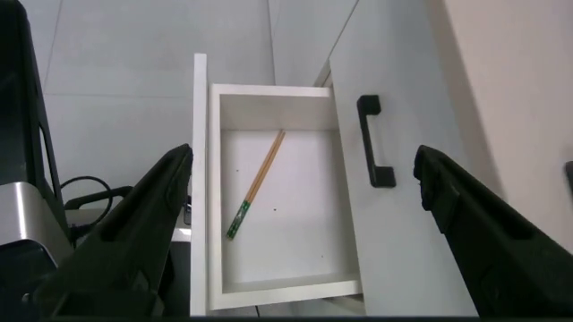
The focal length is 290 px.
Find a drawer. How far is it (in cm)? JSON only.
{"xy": [287, 262], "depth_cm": 52.2}
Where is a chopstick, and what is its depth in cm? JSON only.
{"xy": [269, 159], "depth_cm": 57.5}
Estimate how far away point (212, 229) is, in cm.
39.3
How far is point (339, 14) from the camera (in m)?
0.419
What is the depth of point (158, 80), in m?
1.028
